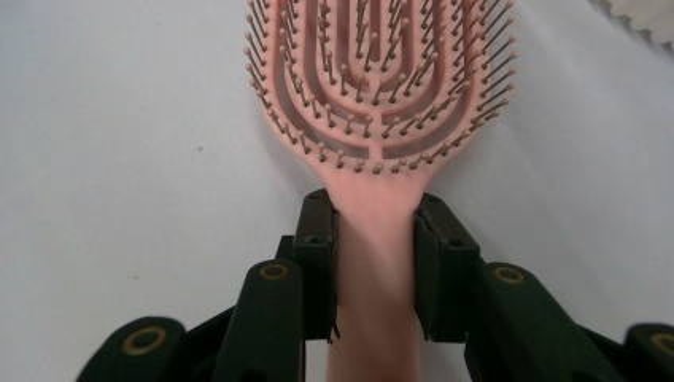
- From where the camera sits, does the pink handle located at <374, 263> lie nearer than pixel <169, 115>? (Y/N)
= Y
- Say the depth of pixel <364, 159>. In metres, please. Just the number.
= 0.078
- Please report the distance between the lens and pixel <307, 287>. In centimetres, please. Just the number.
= 7.0
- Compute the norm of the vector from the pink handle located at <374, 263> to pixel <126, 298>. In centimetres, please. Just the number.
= 8.7
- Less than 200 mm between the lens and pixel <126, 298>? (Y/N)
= Y
